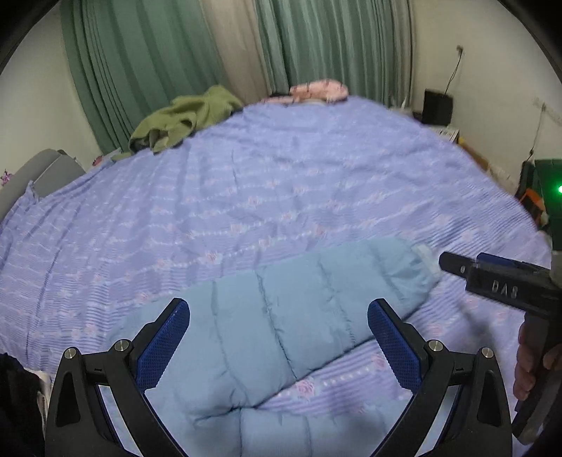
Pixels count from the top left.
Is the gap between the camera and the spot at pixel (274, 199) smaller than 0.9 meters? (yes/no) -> Yes
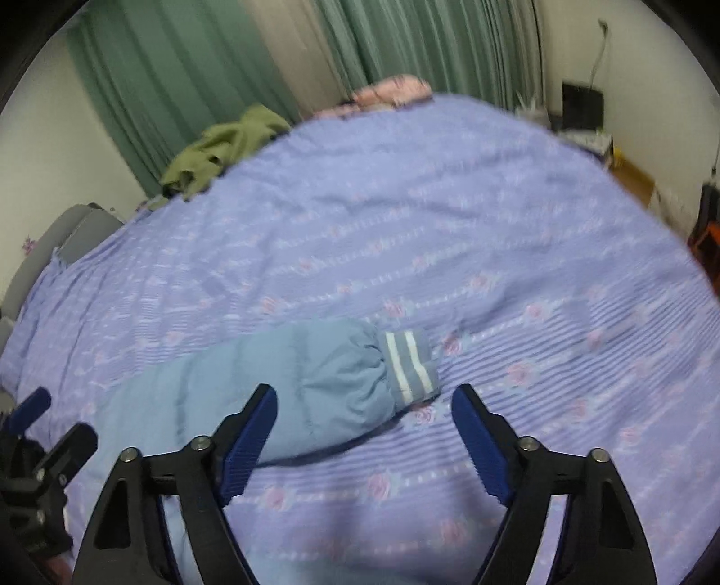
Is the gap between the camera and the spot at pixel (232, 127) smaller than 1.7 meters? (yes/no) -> Yes
